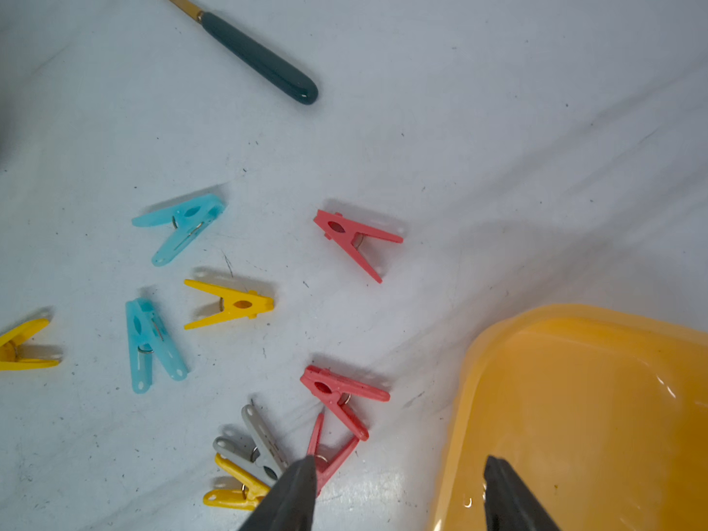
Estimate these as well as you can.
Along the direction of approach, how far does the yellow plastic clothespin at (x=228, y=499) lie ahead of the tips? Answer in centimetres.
6.6
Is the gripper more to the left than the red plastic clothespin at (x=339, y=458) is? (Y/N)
N
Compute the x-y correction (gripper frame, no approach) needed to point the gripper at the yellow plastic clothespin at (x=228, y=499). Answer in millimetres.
left by 111 and down by 114
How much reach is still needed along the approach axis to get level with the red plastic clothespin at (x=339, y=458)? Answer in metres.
0.074
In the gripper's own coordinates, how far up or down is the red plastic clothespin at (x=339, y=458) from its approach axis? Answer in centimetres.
down by 8.8
